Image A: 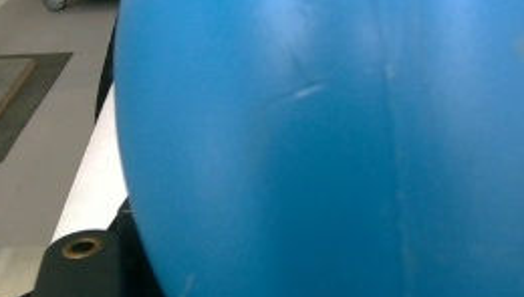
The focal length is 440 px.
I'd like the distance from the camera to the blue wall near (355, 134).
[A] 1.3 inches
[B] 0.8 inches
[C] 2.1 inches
C

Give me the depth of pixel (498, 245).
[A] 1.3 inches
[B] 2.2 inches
B

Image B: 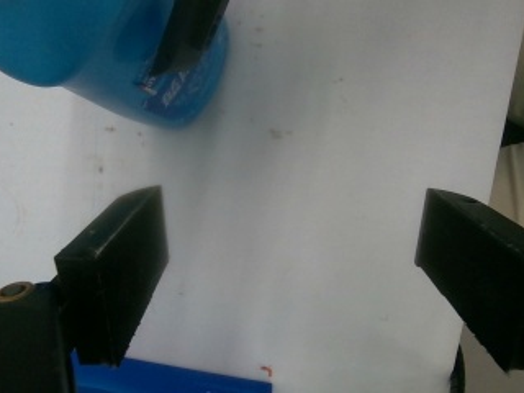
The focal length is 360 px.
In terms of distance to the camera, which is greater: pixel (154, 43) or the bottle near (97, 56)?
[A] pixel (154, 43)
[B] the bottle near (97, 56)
A

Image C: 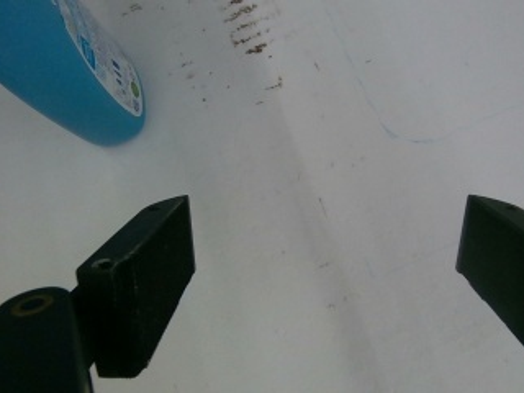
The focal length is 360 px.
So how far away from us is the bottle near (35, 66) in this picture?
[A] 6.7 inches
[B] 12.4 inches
A

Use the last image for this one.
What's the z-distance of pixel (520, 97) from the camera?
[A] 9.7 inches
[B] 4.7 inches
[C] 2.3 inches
A

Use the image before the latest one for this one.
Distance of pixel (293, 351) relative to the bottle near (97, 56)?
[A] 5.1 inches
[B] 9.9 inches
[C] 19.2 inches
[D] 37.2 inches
B

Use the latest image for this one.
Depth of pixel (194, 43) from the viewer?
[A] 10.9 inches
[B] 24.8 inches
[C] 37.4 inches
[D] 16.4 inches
A

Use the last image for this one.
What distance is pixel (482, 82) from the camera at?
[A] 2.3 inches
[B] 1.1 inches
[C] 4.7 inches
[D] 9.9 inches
D

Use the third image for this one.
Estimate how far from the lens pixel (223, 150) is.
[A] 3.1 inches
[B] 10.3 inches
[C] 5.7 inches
B

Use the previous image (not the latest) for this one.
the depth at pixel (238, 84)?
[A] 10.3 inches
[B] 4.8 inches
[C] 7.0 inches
A

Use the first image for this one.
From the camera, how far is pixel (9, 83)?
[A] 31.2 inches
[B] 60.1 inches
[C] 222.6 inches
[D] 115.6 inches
B

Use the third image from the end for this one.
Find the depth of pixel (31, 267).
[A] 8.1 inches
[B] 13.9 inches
B

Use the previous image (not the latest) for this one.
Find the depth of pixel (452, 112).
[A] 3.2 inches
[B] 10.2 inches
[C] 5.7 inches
B

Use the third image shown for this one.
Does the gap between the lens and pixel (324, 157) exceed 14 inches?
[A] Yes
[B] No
B

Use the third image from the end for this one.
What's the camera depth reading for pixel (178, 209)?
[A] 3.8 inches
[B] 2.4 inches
B

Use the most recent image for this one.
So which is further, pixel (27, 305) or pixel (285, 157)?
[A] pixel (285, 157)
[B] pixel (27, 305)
A

